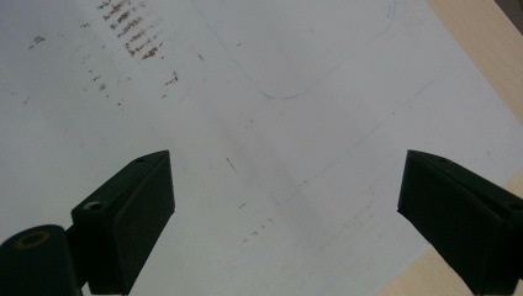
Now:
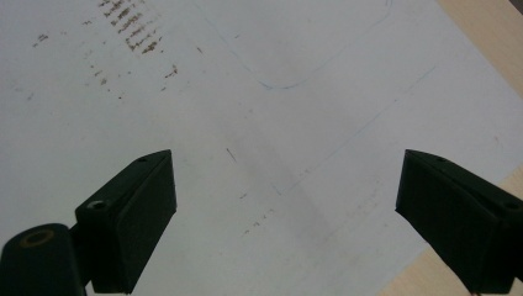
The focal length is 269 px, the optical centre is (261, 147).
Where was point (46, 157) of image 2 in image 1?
[43, 163]
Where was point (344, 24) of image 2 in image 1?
[346, 34]
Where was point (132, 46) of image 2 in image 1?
[132, 51]
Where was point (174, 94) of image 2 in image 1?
[175, 101]
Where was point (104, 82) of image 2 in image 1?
[103, 87]
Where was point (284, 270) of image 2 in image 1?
[281, 278]
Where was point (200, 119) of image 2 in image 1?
[200, 127]
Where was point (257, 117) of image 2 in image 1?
[257, 127]
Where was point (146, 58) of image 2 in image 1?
[146, 64]
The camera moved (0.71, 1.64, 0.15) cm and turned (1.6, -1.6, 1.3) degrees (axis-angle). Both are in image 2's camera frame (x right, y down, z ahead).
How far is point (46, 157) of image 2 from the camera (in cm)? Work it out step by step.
Same point in image 1: (43, 163)
Lens distortion: small
With the camera's turn undone = (43, 163) rotated by (-1.6, 1.6, -1.3) degrees = (55, 175)
Disparity in y = 175 − 157 = 18 px
Pixels from centre = 175 − 147 = 28 px
Depth = (focal length × move down − pixels from centre × move ahead) ÷ disparity = (269 × 1.64 − 28 × 0.15) ÷ 18 = (441.16 − 4.2) ÷ 18 = 436.96 ÷ 18 = 24.3 cm
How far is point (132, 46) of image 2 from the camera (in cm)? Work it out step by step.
Same point in image 1: (132, 51)
Lens distortion: small
With the camera's turn undone = (132, 51) rotated by (-1.6, 1.6, -1.3) degrees = (140, 63)
Disparity in y = 63 − 46 = 17 px
Pixels from centre = 63 − 147 = -84 px
Depth = (focal length × move down − pixels from centre × move ahead) ÷ disparity = (269 × 1.64 − (-84) × 0.15) ÷ 17 = (441.16 − (-12.6)) ÷ 17 = 453.76 ÷ 17 = 26.7 cm
